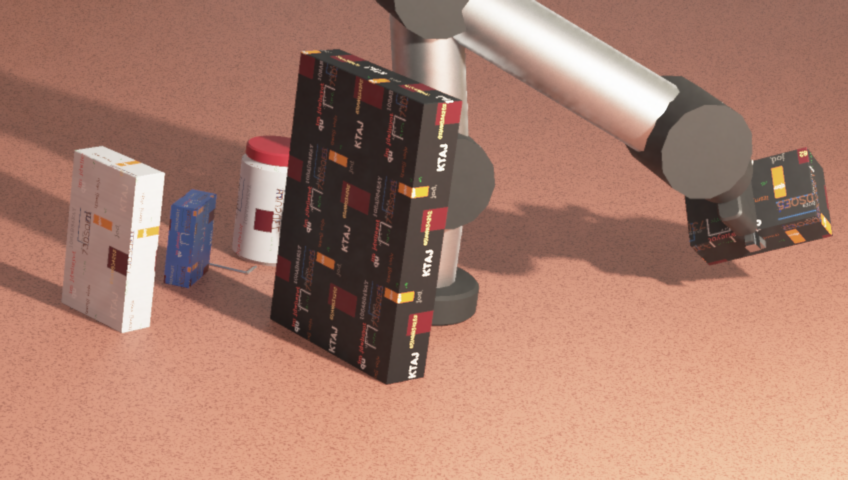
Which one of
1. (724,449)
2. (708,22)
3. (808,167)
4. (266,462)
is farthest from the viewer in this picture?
(708,22)

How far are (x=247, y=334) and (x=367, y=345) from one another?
0.473 ft

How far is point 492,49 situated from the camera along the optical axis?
2391 millimetres

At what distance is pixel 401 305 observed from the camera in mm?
2282

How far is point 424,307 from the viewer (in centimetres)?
230.4

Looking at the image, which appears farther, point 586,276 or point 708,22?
point 708,22

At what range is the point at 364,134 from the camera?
2286mm

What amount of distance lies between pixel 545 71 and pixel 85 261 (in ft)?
1.685

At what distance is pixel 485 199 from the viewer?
2459 millimetres

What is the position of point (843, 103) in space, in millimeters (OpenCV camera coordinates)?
(676, -220, 3712)

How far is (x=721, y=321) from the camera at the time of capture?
2.622m

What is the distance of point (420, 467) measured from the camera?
2124 millimetres

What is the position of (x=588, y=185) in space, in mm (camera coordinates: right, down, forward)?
(220, -73, 3075)

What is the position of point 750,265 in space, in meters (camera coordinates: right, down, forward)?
(0.402, 0.031, 2.834)

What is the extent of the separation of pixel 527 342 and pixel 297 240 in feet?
0.918

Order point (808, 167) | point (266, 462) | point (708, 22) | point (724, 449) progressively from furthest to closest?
point (708, 22) → point (808, 167) → point (724, 449) → point (266, 462)

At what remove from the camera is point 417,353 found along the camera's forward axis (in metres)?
2.319

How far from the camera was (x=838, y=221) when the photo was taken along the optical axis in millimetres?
3067

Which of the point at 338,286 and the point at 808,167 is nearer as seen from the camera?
the point at 338,286

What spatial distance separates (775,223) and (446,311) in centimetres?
39.4

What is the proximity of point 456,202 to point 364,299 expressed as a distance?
0.193 m

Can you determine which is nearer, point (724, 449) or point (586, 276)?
point (724, 449)

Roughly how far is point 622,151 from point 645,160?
2.767 feet
